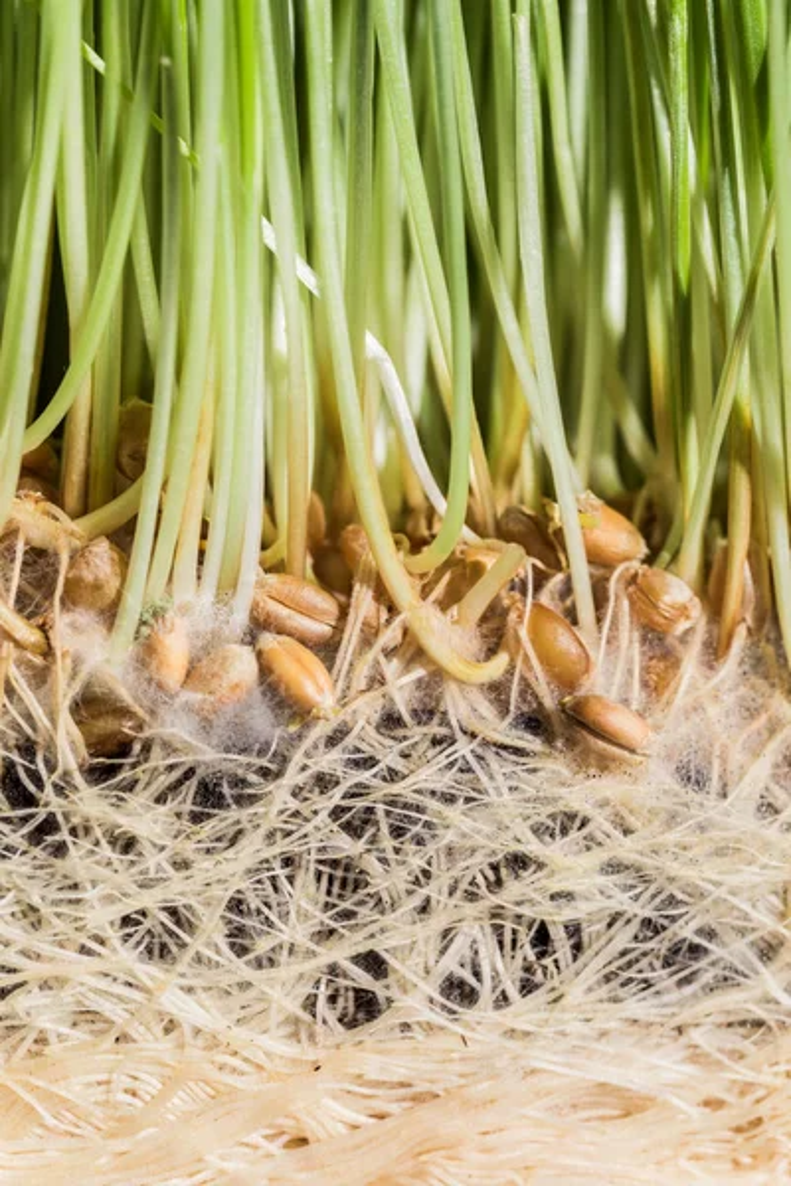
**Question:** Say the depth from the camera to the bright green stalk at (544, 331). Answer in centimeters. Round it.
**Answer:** 11cm

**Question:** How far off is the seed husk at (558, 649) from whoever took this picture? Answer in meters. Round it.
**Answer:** 0.11m

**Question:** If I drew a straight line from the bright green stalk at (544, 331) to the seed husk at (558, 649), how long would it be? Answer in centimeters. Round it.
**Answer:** 2cm

